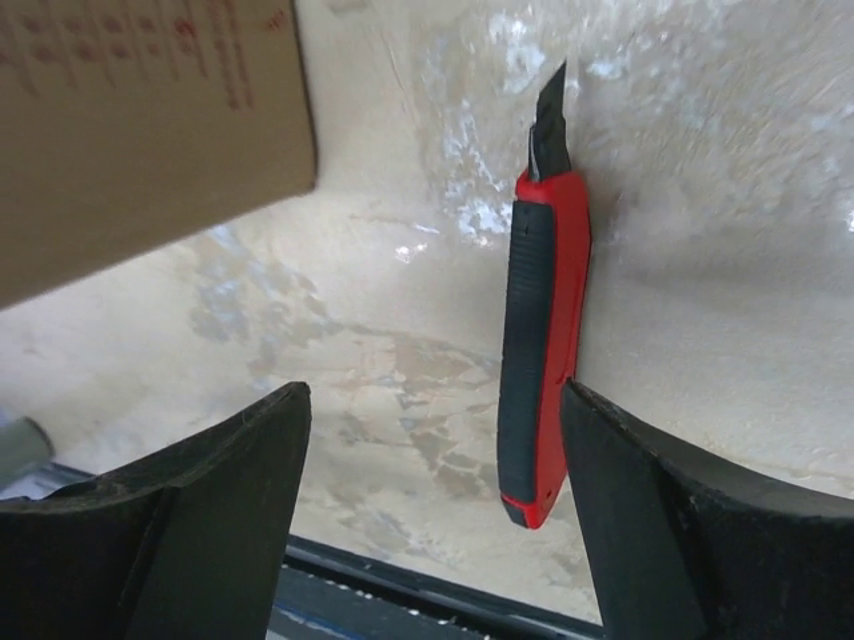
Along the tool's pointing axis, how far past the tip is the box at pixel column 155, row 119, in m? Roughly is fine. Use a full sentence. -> To be level with the box at pixel column 155, row 119, the gripper must still advance 0.07 m.
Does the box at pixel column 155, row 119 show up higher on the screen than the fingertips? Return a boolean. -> True.
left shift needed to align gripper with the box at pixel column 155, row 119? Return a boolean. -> True
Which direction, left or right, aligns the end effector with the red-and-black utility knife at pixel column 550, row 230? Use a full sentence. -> Horizontally, the red-and-black utility knife at pixel column 550, row 230 is offset from the gripper to the right.
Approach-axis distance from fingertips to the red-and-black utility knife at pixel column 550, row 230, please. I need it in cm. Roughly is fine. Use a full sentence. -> Along the gripper's pointing direction, the red-and-black utility knife at pixel column 550, row 230 lies ahead of the fingertips by 4 cm.
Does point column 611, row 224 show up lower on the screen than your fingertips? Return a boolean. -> False.
